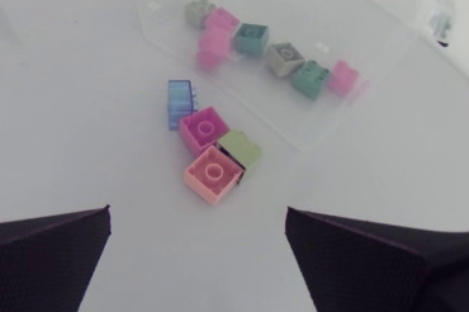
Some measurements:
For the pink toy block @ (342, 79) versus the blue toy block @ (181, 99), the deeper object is the blue toy block.
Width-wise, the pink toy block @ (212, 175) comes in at 3.6 centimeters.
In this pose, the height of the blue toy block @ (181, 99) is 3.1 centimeters.
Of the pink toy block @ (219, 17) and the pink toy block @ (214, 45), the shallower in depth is the pink toy block @ (219, 17).
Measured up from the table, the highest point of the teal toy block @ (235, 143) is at 3.0 centimeters.
